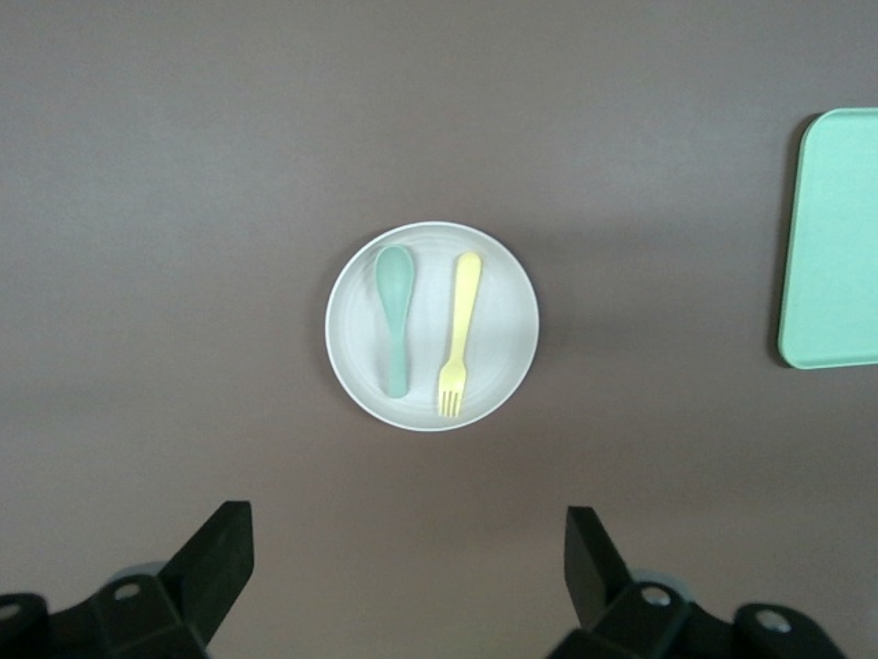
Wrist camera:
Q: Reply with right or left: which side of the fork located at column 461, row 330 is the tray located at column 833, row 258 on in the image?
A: Right.
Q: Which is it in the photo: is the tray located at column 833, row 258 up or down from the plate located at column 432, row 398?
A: Up.
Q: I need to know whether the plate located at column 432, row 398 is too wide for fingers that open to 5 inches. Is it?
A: Yes.
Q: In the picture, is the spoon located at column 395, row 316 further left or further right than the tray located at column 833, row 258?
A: Left.
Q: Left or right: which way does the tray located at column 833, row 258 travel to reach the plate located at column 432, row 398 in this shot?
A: Left.
